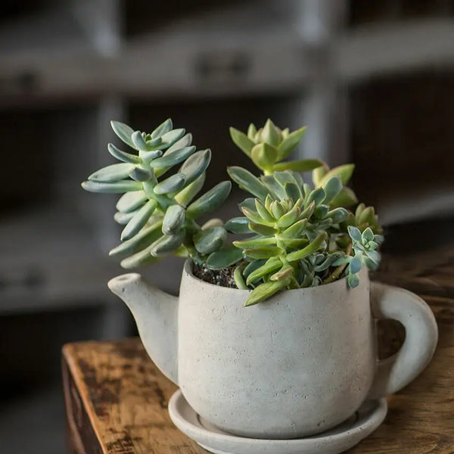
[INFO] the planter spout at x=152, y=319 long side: 3 inches.
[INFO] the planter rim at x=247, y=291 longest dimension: 4 inches.
